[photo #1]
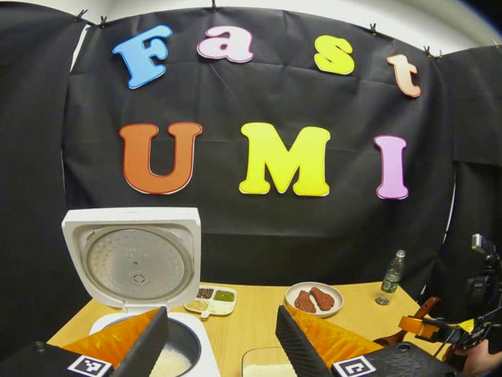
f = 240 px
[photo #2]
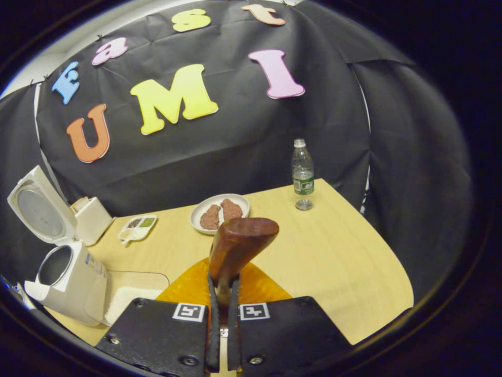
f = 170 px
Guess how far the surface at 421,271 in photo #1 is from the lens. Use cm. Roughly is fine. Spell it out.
eighty-two centimetres

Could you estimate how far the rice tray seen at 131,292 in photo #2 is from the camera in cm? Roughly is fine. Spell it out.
twenty-three centimetres

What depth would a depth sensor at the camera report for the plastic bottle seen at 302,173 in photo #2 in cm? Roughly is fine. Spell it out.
forty-four centimetres

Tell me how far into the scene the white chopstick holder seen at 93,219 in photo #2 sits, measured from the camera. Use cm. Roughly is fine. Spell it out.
forty-seven centimetres

